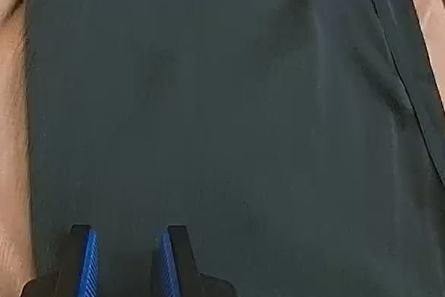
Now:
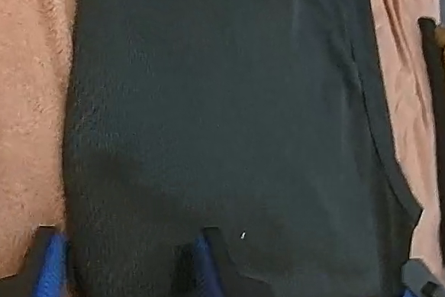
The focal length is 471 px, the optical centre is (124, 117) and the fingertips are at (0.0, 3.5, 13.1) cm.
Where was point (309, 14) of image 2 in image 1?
[338, 47]
